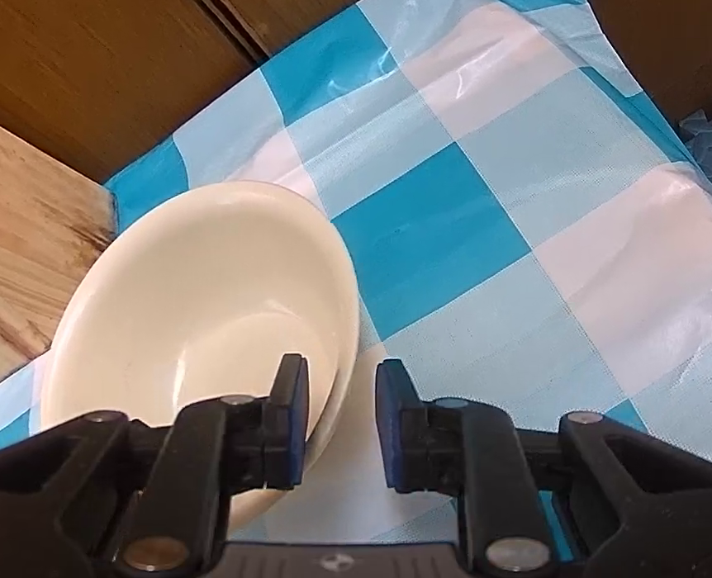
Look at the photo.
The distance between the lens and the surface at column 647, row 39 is 34.5 centimetres.
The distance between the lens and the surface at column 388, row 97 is 23.8 centimetres.
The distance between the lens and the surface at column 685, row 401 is 14.1 centimetres.
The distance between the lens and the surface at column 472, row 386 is 17.1 centimetres.
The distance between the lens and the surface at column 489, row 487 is 7.3 centimetres.
